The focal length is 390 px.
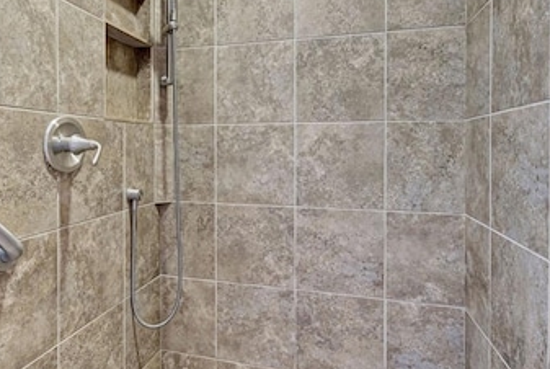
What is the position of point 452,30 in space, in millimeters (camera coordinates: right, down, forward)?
(547, -497, 1300)

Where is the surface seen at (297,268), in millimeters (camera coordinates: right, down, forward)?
(63, 288, 1437)

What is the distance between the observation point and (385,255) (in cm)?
140

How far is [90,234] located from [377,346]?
3.31ft

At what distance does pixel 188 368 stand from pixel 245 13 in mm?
1353

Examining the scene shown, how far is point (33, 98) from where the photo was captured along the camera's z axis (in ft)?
2.69

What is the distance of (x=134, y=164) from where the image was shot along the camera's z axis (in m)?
1.29

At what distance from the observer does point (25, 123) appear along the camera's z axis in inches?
31.7

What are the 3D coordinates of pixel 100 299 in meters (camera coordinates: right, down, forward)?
(-0.53, 0.34, 1.13)

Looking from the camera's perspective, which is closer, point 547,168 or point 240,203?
point 547,168

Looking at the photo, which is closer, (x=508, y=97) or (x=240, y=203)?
(x=508, y=97)

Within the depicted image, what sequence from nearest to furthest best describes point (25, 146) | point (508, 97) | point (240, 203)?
point (25, 146)
point (508, 97)
point (240, 203)

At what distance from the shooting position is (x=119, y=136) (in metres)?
1.19

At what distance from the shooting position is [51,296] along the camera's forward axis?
3.03 ft

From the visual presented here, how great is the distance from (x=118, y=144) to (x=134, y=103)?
10.5 inches

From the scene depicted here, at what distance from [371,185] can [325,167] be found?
0.16m

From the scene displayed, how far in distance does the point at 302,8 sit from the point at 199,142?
602 millimetres

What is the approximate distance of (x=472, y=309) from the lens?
1.30m

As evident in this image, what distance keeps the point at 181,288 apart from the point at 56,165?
76 centimetres

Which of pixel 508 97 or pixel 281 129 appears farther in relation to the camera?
pixel 281 129

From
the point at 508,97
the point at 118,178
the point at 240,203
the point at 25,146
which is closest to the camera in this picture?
the point at 25,146

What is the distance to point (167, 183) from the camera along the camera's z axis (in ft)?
4.78

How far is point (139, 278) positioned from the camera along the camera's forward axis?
1351 mm
